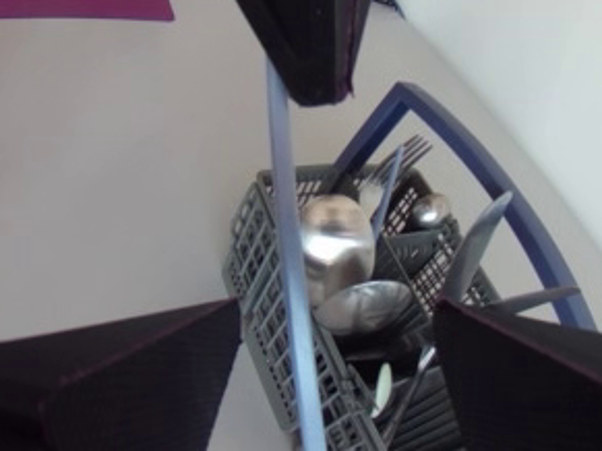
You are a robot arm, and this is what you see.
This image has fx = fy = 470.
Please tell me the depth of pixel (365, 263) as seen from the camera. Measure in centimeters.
22.0 cm
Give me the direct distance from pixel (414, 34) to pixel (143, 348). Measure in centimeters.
100.4 cm
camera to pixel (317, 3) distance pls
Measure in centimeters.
8.1 cm
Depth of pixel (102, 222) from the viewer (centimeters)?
38.0 cm
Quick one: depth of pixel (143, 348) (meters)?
0.073 m
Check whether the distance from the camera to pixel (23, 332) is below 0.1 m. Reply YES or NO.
NO
